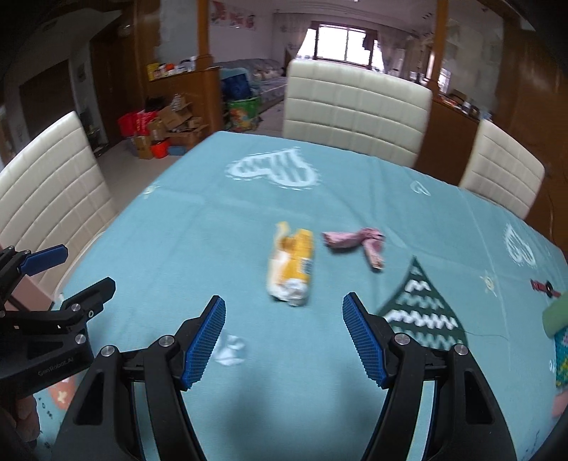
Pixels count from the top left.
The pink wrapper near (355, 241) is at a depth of 0.254 m.
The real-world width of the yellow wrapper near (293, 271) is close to 0.045 m.
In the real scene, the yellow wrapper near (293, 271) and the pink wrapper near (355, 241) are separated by 0.091 m, point to point.
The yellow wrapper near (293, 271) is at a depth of 0.216 m.
